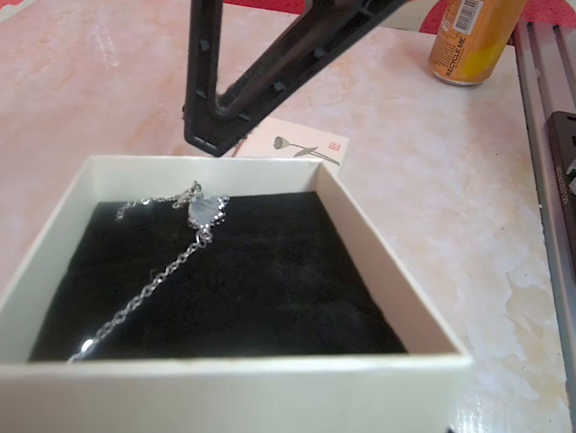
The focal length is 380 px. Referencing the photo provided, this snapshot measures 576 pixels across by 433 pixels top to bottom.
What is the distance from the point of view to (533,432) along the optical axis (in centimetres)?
25.2

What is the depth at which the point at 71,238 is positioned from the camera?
0.329 ft

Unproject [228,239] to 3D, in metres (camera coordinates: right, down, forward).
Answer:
(-0.019, 0.006, 0.115)

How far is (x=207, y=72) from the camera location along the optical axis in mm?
116

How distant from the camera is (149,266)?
0.338 ft

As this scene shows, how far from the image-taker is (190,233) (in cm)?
11.5

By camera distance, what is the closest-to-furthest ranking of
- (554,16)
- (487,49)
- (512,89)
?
(487,49) → (512,89) → (554,16)

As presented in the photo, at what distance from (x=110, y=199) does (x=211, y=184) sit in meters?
0.036

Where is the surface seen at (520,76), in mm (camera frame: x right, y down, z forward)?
(261, -155, 489)

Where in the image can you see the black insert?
[257, 297]

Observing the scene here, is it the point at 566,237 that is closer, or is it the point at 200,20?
the point at 200,20

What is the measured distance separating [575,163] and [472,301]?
0.541 feet

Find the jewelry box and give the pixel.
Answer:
(210, 428)

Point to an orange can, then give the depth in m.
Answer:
(482, 15), 0.398 m

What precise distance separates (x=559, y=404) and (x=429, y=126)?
24.0 centimetres

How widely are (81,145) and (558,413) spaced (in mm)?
407

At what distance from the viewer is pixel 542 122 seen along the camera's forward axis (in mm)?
431

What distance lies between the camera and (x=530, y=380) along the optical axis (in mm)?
269

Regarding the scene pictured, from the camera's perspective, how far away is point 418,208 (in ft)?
1.129

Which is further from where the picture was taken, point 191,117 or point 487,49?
point 487,49
